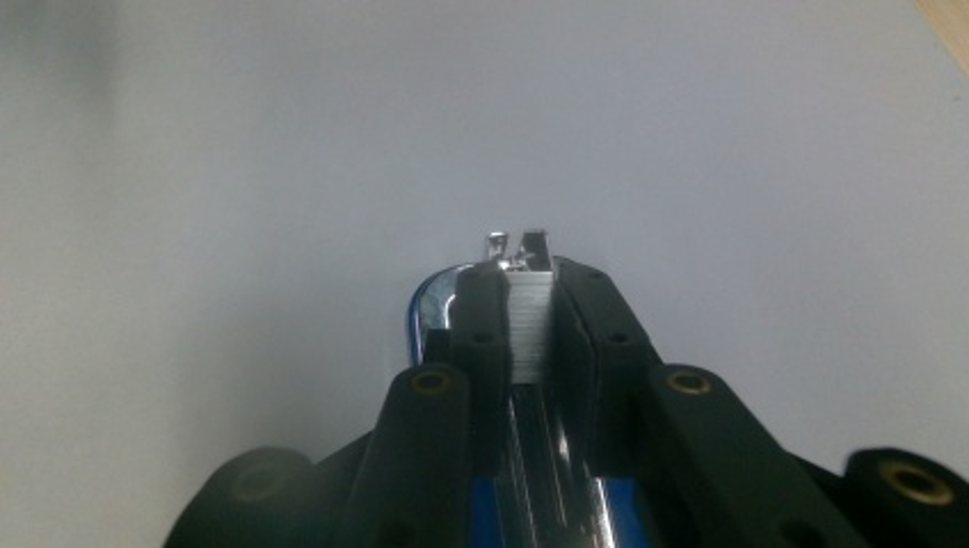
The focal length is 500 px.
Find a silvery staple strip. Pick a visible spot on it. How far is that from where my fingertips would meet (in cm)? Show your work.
Where the fingertips would meet: pixel (523, 302), depth ~ 11.2 cm
Silvery staple strip: pixel (526, 327), depth ~ 9.4 cm
Ahead = object depth - fingertip depth = 9.4 - 11.2 = -1.8 cm
Right of the fingertips ~ -0.1 cm
Down from the fingertips ~ 0.4 cm
Total distance = sqrt(ahead**2 + right**2 + down**2) = sqrt((-1.8)**2 + (-0.1)**2 + 0.4**2) = 1.8 cm
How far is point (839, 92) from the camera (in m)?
0.196
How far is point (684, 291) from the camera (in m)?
0.159
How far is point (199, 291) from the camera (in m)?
0.151
